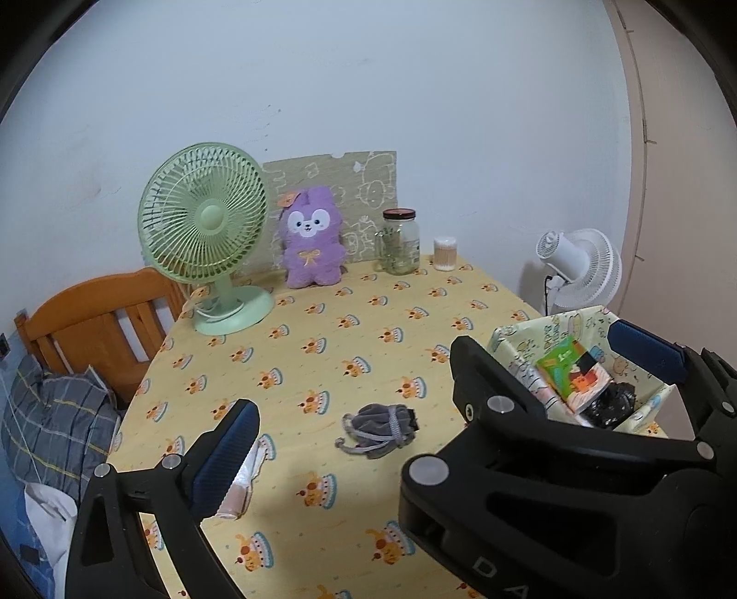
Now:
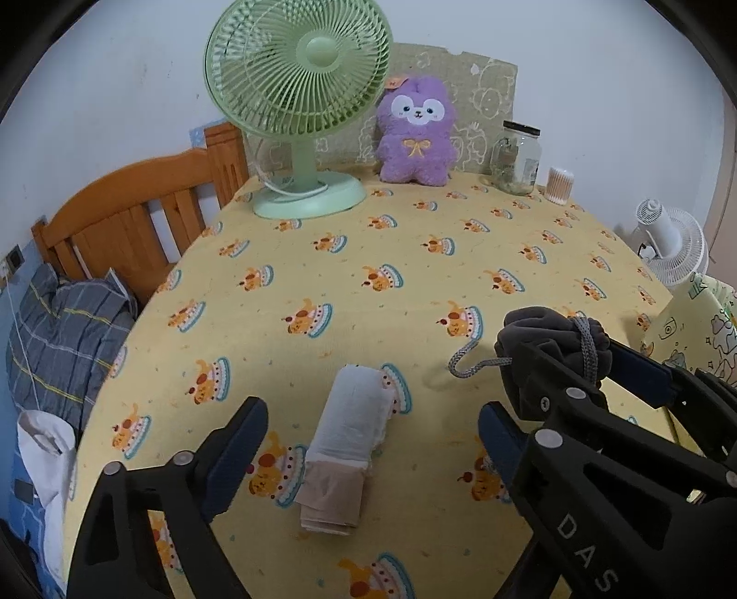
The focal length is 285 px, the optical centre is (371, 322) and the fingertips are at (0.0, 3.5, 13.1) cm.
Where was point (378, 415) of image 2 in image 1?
[254, 462]
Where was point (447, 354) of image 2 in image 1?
[300, 427]
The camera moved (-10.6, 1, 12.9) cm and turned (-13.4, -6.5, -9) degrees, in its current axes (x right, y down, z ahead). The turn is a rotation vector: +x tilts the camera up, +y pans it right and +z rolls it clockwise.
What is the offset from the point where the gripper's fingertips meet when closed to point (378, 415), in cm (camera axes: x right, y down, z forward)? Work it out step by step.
In image 1: (254, 462)
Lens distortion: too large to triangulate
Estimated depth: about 14.8 cm
Right of the camera: about 0.4 cm
Down from the camera: about 5.0 cm
From the fingertips = (right, down, depth) - fingertips = (0.4, 5.0, 14.8) - (0.0, 3.5, 13.1) = (0.4, 1.5, 1.7) cm
Would closing now pinch that exact spot? no
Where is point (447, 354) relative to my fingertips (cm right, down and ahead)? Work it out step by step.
In image 1: (300, 427)
Lens distortion: too large to triangulate
Estimated depth: about 18.8 cm
Right of the camera: about 5.2 cm
Down from the camera: about 2.2 cm
From the fingertips = (right, down, depth) - fingertips = (5.2, 2.2, 18.8) - (0.0, 3.5, 13.1) = (5.2, -1.3, 5.7) cm
Would closing now pinch that exact spot? no
